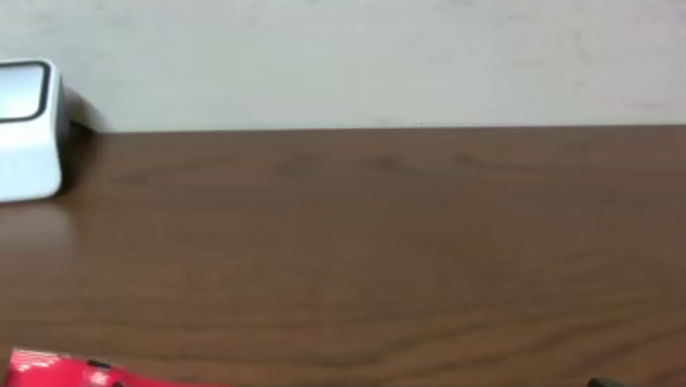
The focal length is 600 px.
Determine the distance from the surface at column 237, row 24 to the surface at column 177, row 345. Give it in mm. Leave out the unit. -> 338
Find the depth of the surface at column 365, row 98. Give it in mm. Leave out the unit. -> 609
How far does the camera sit from the surface at column 655, row 274? Give it in mm. Leave out the unit. -> 417
Work out how far the surface at column 177, row 345 is from the camera's viewpoint. Give it in mm. Leave out the unit. -> 332
distance from camera to the surface at column 657, row 76? Give it in mm. Leave out the unit. -> 625
The surface at column 343, row 199 is less than 800 mm from camera, true? (Y/N) -> Y
What depth does the camera see the surface at column 237, row 24 at? Give it in mm. Leave out the unit. -> 562
